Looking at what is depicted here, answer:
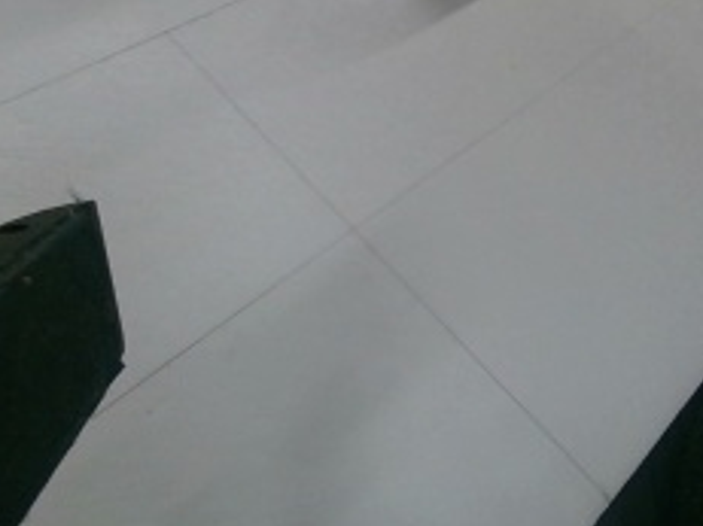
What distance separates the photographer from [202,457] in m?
0.162

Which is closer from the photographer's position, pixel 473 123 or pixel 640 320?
pixel 640 320

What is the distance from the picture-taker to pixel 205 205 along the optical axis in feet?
0.642

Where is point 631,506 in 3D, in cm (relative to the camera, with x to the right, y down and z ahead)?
(8.0, 6.9, 18.0)

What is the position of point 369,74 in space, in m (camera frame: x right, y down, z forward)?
(0.007, -0.065, 0.232)

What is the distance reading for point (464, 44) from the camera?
0.249 m

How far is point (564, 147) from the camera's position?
23.4 cm

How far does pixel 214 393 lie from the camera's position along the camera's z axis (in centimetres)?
17.0

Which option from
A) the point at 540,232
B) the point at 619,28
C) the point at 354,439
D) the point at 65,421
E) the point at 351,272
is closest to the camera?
the point at 65,421

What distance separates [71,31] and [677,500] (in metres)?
0.235

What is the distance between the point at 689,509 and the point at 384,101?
0.161 meters

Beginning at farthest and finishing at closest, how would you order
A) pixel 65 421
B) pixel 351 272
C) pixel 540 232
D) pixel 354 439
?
pixel 540 232 > pixel 351 272 > pixel 354 439 > pixel 65 421

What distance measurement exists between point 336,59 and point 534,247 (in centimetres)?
9.4

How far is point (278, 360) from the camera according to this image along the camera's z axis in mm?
177

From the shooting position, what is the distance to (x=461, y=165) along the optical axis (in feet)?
0.725

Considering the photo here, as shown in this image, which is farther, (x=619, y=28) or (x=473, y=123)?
(x=619, y=28)

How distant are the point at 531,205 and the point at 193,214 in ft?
0.356

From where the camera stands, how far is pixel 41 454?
0.074 m

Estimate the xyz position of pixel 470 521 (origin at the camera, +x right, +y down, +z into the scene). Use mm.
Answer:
(31, 67, 167)

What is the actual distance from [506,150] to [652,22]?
112 millimetres

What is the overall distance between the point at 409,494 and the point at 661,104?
7.35 inches

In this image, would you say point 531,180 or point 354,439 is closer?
point 354,439

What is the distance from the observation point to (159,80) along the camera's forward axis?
214mm
